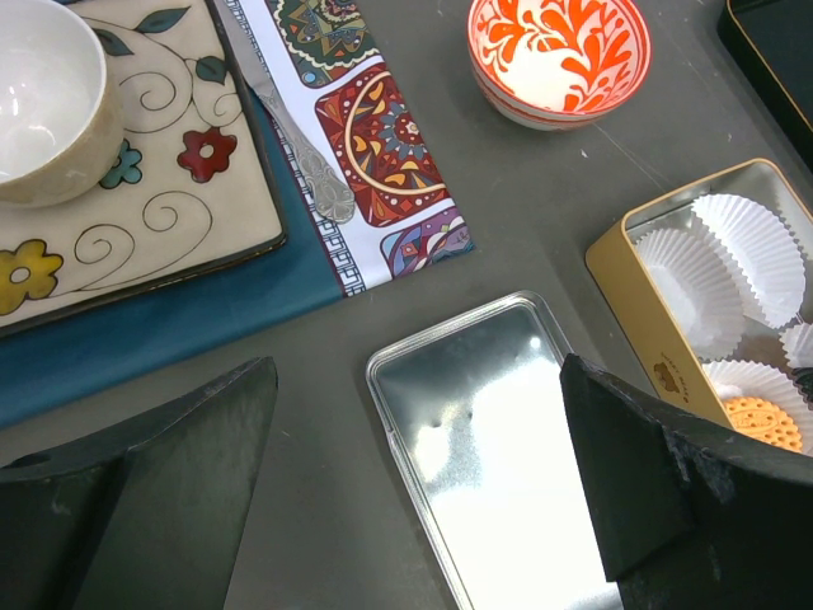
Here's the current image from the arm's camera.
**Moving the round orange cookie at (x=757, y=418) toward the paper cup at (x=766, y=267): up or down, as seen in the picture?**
Up.

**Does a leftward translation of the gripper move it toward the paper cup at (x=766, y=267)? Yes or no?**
No.

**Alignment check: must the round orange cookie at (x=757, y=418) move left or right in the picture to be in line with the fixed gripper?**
Left.

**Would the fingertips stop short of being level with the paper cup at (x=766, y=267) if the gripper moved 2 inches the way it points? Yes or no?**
Yes.

